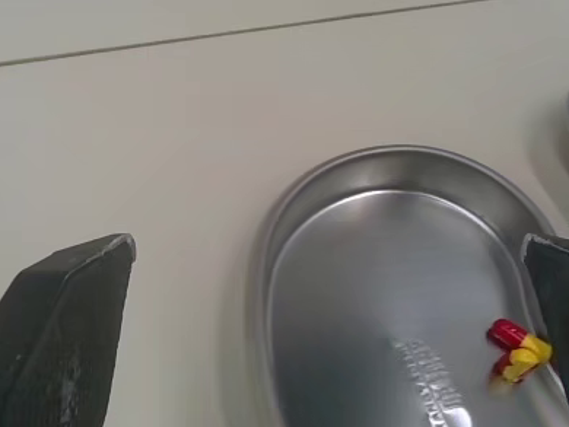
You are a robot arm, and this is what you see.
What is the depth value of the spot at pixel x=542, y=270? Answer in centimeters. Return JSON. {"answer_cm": 9.6}
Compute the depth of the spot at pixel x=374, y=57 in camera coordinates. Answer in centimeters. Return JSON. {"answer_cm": 30.0}
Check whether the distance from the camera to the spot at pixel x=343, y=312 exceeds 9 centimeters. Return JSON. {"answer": true}
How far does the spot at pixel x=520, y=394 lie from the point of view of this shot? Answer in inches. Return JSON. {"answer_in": 7.6}
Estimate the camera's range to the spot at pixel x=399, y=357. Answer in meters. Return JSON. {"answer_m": 0.199}
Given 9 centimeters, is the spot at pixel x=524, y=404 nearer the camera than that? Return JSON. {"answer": false}
